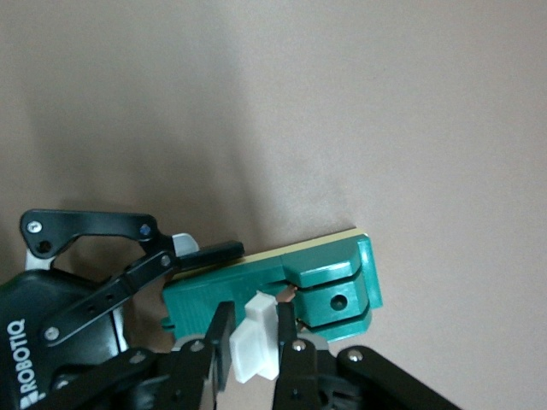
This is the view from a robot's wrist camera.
Checking: how far is pixel (15, 106) from my camera right now (mm)? Reply in plain English.
Answer: I'd estimate 198 mm.
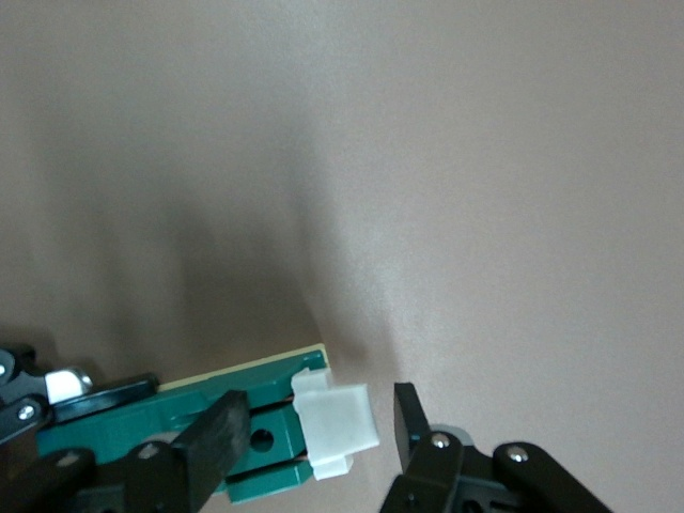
Checking: how far is pixel (555, 312) from my camera right now (mm)? Reply in plain English.
Answer: I'd estimate 211 mm.
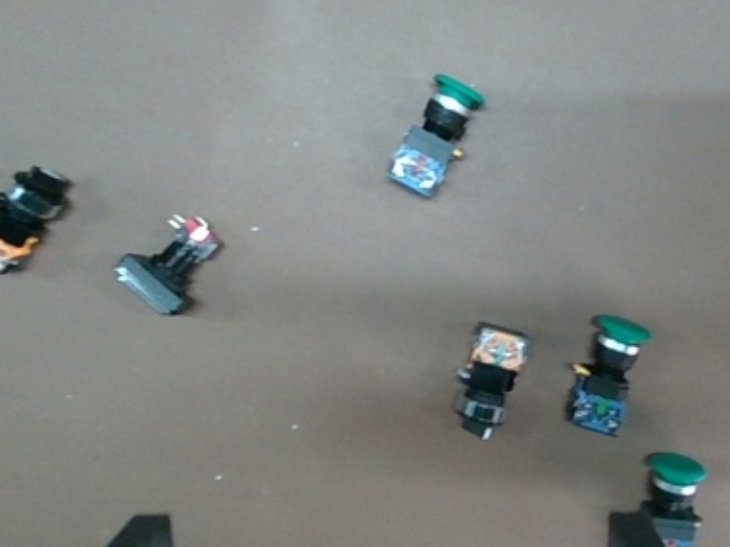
Checking: how far is pixel (502, 417) from my camera right now (mm)? Reply in plain English.
Answer: I'd estimate 527 mm.
